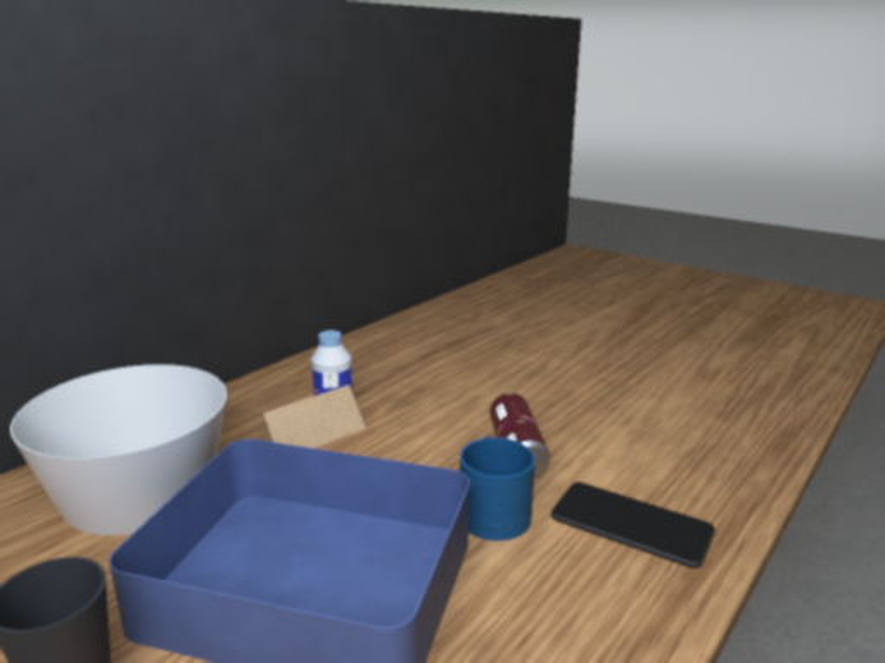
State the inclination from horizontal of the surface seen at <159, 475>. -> about 76 degrees
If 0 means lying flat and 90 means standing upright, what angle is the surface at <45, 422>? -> about 76 degrees
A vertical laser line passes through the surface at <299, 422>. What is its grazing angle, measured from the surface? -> about 35 degrees
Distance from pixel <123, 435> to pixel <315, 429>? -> about 23 cm
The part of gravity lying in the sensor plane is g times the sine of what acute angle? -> about 68 degrees
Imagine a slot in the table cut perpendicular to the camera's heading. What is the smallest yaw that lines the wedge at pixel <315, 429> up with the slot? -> about 40 degrees
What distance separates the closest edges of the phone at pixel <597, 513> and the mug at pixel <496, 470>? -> about 2 cm
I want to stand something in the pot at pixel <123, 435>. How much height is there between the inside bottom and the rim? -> about 11 cm
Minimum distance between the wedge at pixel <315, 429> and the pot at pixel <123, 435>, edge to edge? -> about 6 cm
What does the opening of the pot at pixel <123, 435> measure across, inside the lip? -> about 21 cm
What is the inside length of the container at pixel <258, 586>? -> about 27 cm
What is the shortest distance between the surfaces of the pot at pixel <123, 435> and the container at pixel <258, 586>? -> about 2 cm
